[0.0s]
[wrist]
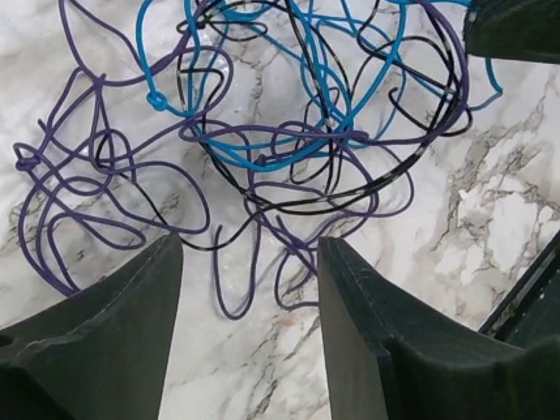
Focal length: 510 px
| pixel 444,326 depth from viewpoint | 3.3 inches |
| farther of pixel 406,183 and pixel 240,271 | pixel 406,183 |
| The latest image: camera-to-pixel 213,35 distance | 9.7 inches |
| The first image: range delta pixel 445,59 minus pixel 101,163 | 4.0 inches |
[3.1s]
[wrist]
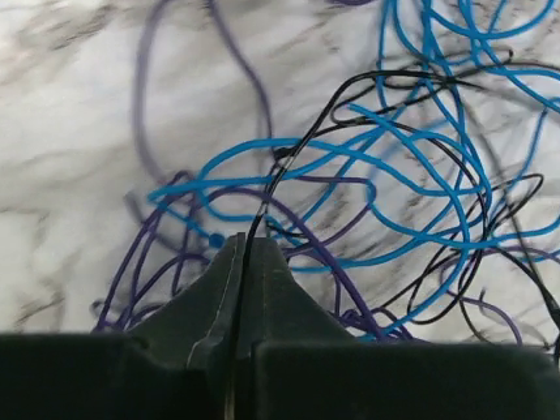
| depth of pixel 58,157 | 6.1 inches |
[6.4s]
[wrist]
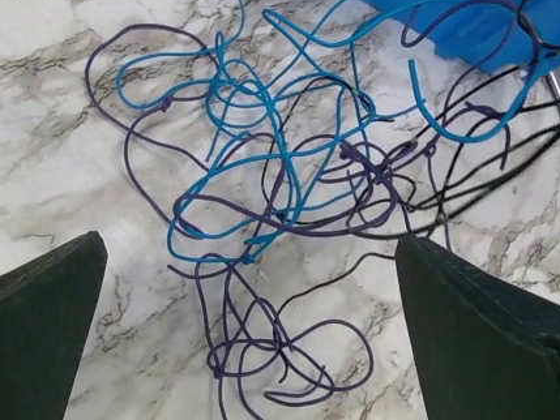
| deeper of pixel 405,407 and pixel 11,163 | pixel 405,407 |
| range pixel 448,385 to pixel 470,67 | 13.6 inches |
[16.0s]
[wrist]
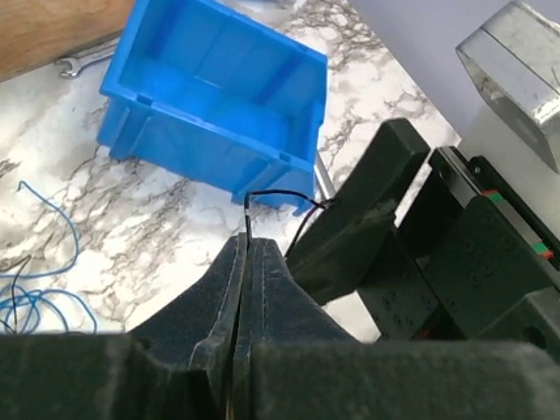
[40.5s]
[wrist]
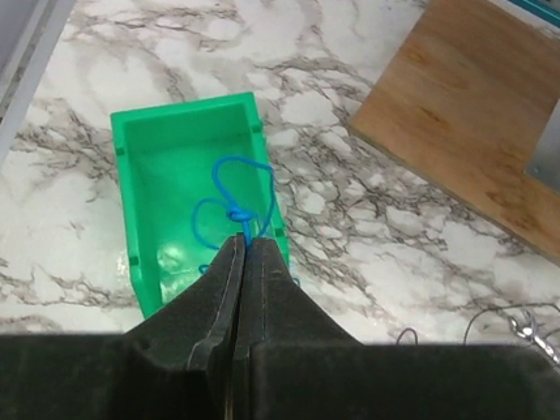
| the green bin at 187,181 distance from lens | 19.0 inches |
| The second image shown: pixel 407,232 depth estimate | 8.0 inches |
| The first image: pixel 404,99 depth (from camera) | 11.9 inches |
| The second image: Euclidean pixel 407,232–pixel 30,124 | 5.5 inches |
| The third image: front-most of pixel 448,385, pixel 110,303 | pixel 448,385 |
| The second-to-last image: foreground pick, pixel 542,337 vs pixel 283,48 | pixel 542,337 |
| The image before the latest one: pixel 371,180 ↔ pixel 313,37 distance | 22.4 inches |
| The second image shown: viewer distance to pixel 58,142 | 6.1 inches |
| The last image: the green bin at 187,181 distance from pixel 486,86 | 12.7 inches |
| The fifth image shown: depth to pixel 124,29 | 20.4 inches |
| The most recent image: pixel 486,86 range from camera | 20.8 inches |
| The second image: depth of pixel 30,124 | 5.9 inches |
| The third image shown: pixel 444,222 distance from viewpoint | 13.6 inches |
